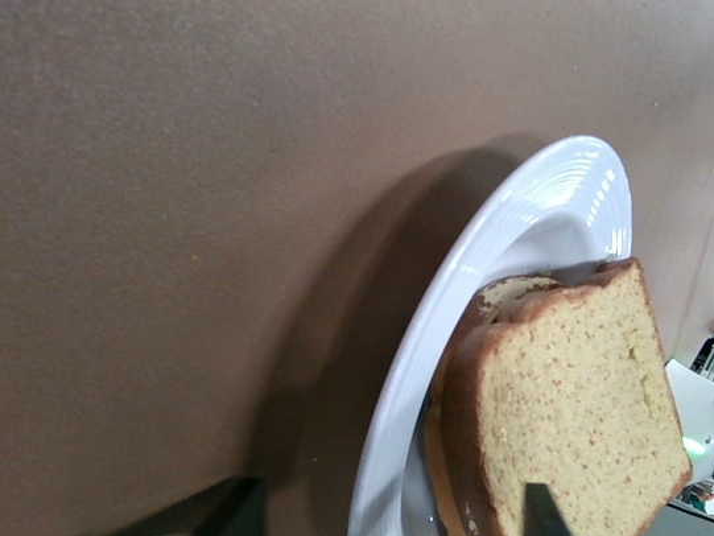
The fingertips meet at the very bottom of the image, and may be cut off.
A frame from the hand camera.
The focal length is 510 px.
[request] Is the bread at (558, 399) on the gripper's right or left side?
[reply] Right!
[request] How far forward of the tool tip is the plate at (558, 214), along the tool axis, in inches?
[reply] 1.7 in forward.
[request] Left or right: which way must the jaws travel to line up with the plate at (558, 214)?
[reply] Easy: right.
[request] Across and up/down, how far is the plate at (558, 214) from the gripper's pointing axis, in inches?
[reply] You'd move 2.4 in right and 4.0 in up.
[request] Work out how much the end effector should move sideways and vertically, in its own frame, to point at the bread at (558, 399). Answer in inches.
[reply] Shift 2.4 in right and 1.2 in up.
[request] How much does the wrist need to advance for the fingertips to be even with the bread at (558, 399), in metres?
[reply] 0.037 m or so.
